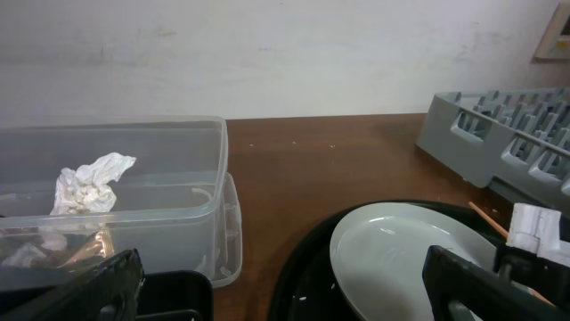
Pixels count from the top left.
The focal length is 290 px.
Looking at this photo, what's the depth of the surface at x=462, y=64? Roughly is fine. Reply in plain English.
It's 688 millimetres away.

Checking: how far is the surface at x=380, y=127 from my camera right now? Roughly is fine. Reply in plain English.
It's roughly 641 millimetres from the lens.

How far away from the viewer does the surface at x=486, y=148 sit? Roughly is fine. Reply in plain English.
About 435 millimetres from the camera.

